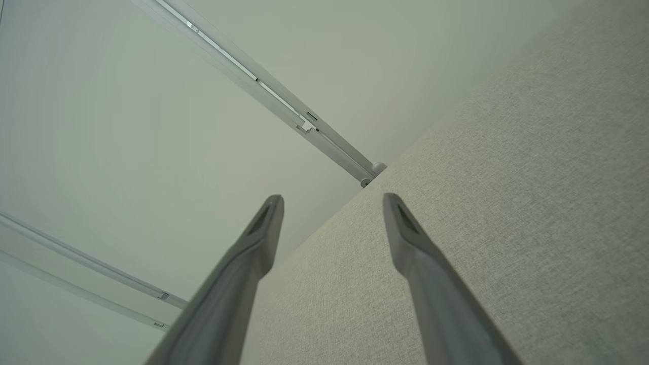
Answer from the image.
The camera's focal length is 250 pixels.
<question>Work out how far the spot at pixel [270, 328] is from the camera's viewpoint.
A: 42.3 cm
B: 23.2 cm</question>
<answer>A</answer>
<question>Judging from the image, how far is the spot at pixel [240, 83] from the spot at pixel [516, 83]?
A: 9.5 cm
B: 32.1 cm
C: 17.4 cm
D: 59.2 cm</question>
<answer>D</answer>
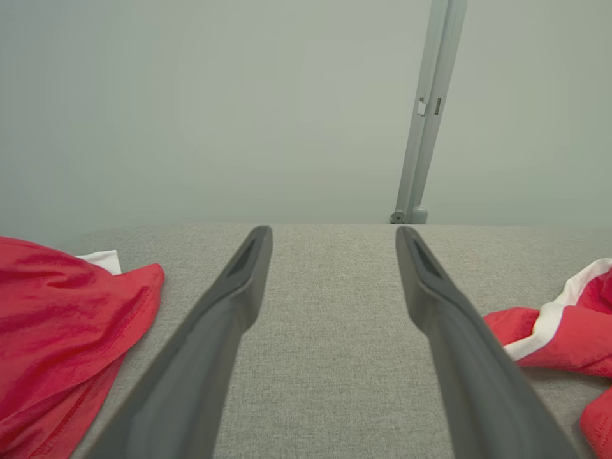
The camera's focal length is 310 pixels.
<question>Work out how far the spot at pixel [465, 140] is from the camera's viewpoint.
A: 139.3 cm
B: 66.4 cm</question>
<answer>B</answer>
<question>Judging from the image, how far is the spot at pixel [116, 279] from the spot at pixel [465, 140]?
A: 140.0 cm
B: 68.9 cm</question>
<answer>B</answer>
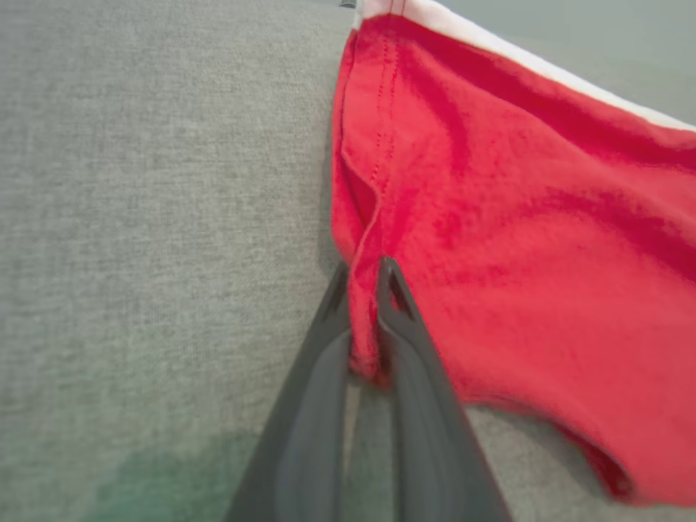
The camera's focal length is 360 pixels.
<question>Work out how far the spot at pixel [386, 257] is from the camera's viewpoint.
A: 1.7 cm
B: 5.4 cm
C: 3.1 cm
D: 9.5 cm</question>
<answer>D</answer>
<question>Judging from the image, how far is the spot at pixel [64, 133] from the spot at pixel [386, 257]?
A: 6.2 cm
B: 10.2 cm</question>
<answer>B</answer>
